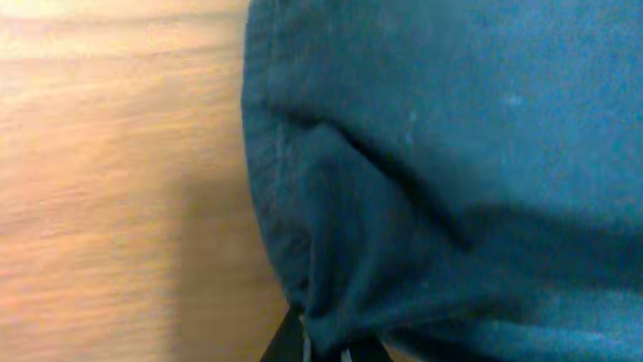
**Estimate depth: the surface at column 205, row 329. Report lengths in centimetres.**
10.7 centimetres

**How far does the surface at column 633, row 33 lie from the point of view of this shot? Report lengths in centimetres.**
12.9 centimetres

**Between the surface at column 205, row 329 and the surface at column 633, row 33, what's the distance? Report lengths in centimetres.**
17.9 centimetres

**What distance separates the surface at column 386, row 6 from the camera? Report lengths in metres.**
0.131 metres

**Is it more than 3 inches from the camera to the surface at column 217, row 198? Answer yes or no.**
yes

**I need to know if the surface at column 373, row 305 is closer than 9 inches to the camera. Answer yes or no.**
yes

